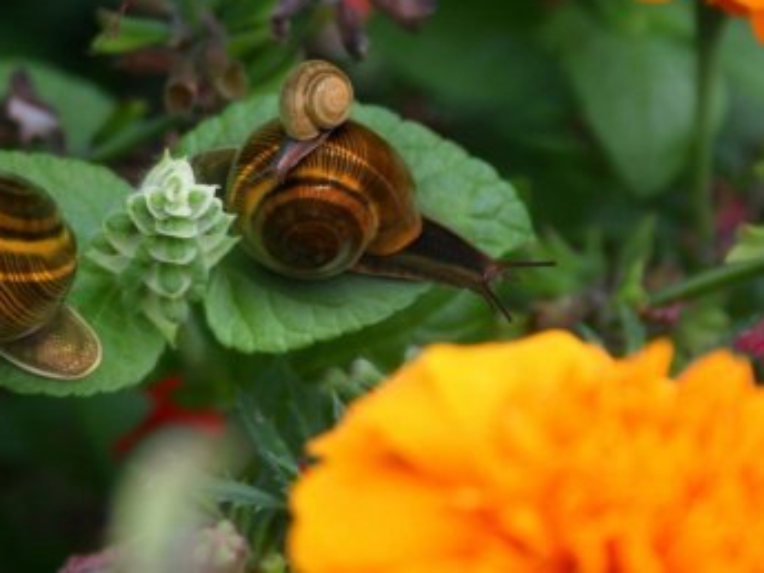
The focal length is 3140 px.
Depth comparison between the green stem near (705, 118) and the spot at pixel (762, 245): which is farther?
green stem near (705, 118)
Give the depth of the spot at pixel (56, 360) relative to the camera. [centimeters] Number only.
44.6
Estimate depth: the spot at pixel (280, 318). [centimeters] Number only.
45.9
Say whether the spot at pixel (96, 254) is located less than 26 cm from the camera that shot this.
nope
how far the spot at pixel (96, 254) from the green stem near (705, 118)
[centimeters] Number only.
14.8
